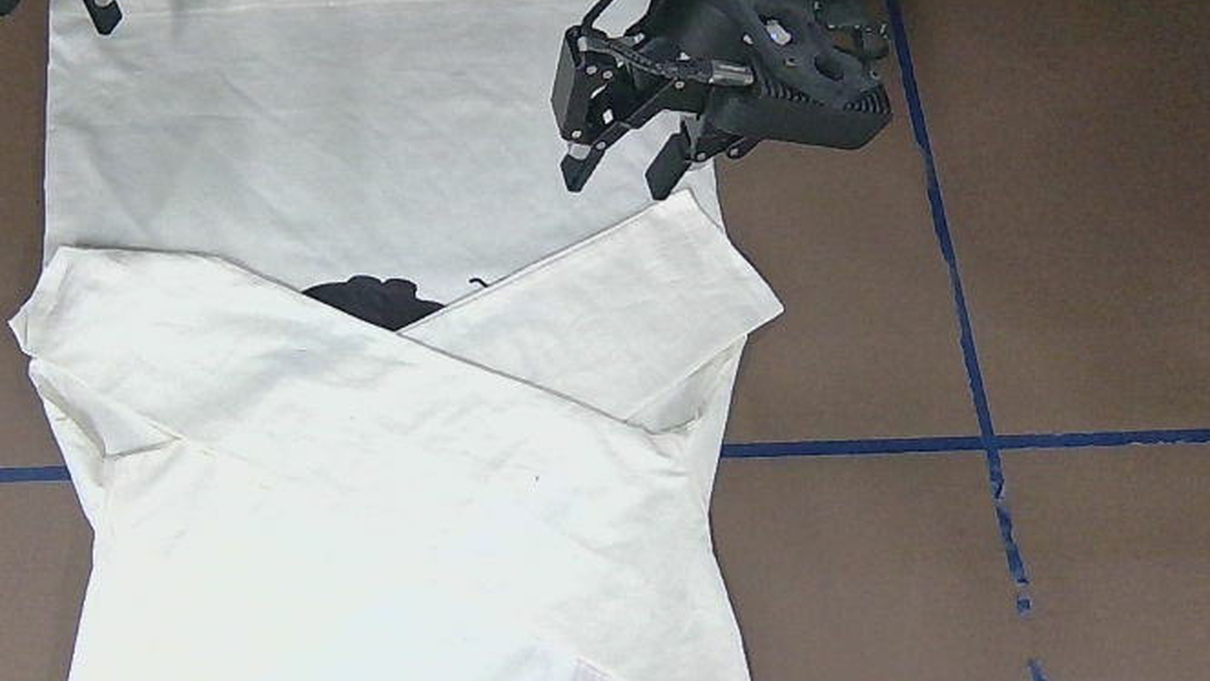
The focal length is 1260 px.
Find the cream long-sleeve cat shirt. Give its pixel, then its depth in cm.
(387, 501), 81.6 cm
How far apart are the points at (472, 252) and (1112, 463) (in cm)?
46.0
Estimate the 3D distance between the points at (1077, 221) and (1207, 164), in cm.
12.5
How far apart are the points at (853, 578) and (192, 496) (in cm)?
43.0
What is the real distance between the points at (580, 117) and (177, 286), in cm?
34.7
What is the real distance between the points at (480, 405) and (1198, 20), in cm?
67.4
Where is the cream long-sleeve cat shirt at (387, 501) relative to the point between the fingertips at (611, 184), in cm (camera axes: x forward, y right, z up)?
8.8, -13.7, -19.8
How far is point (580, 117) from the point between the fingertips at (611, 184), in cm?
8.0
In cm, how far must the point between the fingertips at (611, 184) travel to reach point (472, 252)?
18.9
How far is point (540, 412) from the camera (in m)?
0.84
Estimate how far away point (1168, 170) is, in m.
0.96
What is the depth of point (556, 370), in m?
0.86
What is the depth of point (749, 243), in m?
0.91
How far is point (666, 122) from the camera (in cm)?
95.6
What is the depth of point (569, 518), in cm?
81.9
